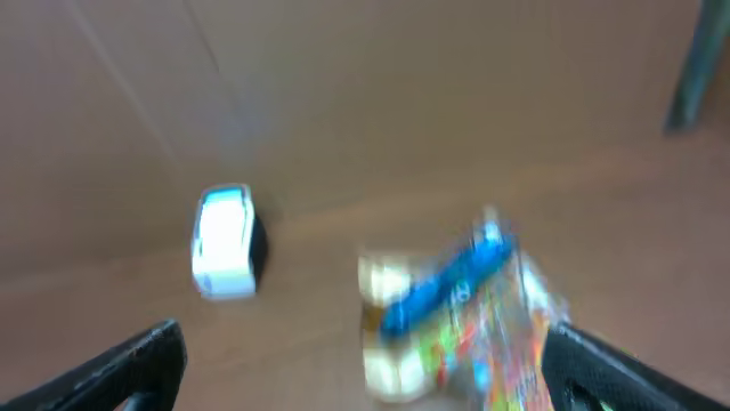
Given the surface at (104,379) and the surface at (215,147), the farther one from the lens is the surface at (215,147).
Given the surface at (39,62) and the surface at (688,291), the farther one from the lens is the surface at (39,62).
Given the blue packet at pixel (451,287) and the surface at (560,74), the farther one from the lens is the surface at (560,74).
Relative to the camera, the surface at (449,210) sits at a depth of 56.4 centimetres.
The distance of the blue packet at pixel (451,287) from the surface at (560,74) is about 36.4 centimetres.
The distance between the camera and the surface at (354,119) comes out to 56.8 centimetres.
Measured in 3D, the distance from the surface at (215,147) to the surface at (104,379) is 56.7 centimetres.
